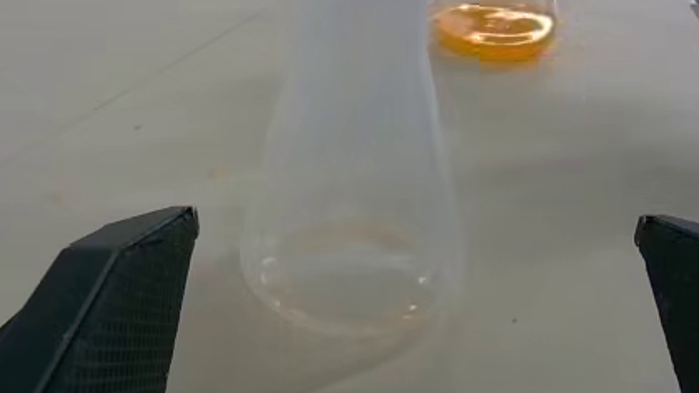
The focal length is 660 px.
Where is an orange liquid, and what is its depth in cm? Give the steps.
Position in the image: (490, 32)
Opposite edges: (494, 4), (494, 62)
Span in the image = 62 - 4 = 58 px
Real span ≈ 3.9 cm
Distance from the camera = focal length · real span / span in the image = 660 · 3.9 / 58 = 44.4 cm
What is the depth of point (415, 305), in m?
0.23
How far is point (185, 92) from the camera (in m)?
0.41
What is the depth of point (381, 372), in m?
0.21
